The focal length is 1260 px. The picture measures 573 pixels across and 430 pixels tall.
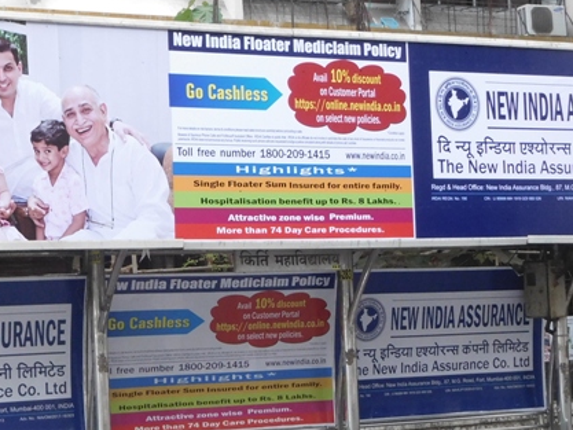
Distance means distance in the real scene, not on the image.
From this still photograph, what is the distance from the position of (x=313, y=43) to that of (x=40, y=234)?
203 centimetres

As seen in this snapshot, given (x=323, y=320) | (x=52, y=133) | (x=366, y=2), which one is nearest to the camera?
(x=52, y=133)

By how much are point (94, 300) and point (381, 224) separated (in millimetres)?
1770

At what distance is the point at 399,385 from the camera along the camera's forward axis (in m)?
8.61

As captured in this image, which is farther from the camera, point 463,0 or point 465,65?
point 463,0

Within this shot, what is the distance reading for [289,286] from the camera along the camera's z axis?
8.17 meters

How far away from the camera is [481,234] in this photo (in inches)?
310

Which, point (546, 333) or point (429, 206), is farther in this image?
point (546, 333)

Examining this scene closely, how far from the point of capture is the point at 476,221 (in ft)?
25.8

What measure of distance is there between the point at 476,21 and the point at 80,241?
13.5m

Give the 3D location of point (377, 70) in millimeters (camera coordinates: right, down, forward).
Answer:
(544, -869, 7660)

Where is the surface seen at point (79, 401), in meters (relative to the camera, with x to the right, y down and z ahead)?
(-1.24, 1.12, 7.45)

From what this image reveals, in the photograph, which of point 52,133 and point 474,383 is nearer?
point 52,133

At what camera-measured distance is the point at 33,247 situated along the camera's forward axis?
21.5 ft

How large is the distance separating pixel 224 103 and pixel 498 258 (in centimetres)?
295

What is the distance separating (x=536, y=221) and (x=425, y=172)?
84cm

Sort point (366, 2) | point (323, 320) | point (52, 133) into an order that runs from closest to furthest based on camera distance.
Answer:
point (52, 133) < point (323, 320) < point (366, 2)

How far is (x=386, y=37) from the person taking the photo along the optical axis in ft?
25.2

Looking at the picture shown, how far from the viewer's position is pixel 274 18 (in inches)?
719

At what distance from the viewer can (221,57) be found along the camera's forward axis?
7220 millimetres

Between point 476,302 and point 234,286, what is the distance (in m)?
1.84

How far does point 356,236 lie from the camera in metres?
7.50

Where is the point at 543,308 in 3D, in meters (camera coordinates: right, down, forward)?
(1.76, 0.64, 8.78)
